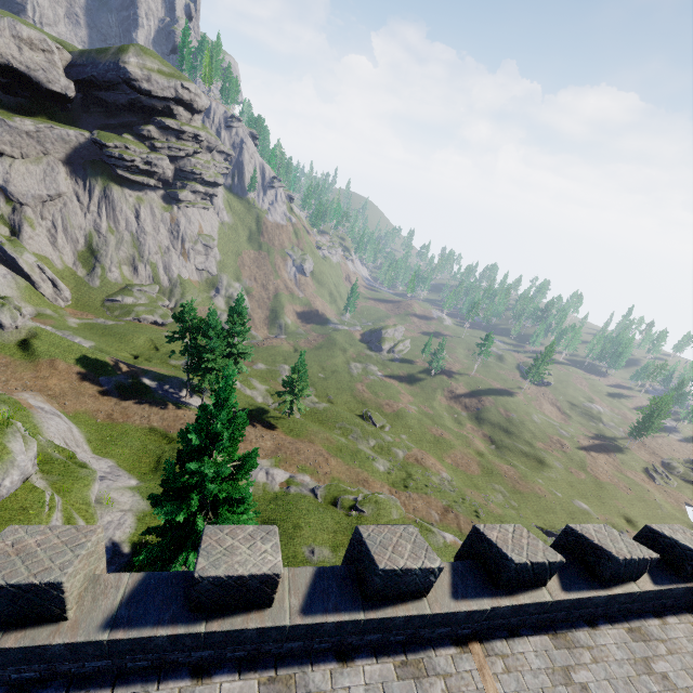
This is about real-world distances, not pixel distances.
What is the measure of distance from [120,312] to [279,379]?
3080 cm

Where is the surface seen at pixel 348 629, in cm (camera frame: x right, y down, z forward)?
(3, 509, 623)

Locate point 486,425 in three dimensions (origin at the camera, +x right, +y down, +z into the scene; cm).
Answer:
(2987, 1672, 7381)

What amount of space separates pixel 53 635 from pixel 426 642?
6.45 meters

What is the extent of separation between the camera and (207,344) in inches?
1481

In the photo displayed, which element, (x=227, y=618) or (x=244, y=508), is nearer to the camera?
(x=227, y=618)

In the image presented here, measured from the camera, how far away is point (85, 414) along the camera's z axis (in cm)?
3341

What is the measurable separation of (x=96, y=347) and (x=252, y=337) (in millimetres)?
34035

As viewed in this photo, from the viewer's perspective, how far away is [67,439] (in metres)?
26.6

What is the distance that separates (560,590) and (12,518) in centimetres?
2212

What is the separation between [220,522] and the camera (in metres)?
14.1

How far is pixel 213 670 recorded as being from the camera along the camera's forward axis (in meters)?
5.86

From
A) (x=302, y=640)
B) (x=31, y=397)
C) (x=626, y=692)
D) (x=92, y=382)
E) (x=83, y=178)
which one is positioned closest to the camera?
(x=302, y=640)

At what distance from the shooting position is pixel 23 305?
1957 inches

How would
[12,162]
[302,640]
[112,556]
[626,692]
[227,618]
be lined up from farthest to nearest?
[12,162], [112,556], [626,692], [302,640], [227,618]

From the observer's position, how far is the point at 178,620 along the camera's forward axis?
18.0ft

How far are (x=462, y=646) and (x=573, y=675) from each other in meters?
2.39

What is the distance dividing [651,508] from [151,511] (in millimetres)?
76158

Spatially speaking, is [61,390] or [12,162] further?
[12,162]

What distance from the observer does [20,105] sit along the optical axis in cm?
5812

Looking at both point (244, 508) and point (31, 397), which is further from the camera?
point (31, 397)

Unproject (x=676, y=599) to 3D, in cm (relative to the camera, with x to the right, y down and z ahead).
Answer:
(855, 656, 898)

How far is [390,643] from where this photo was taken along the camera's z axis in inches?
269
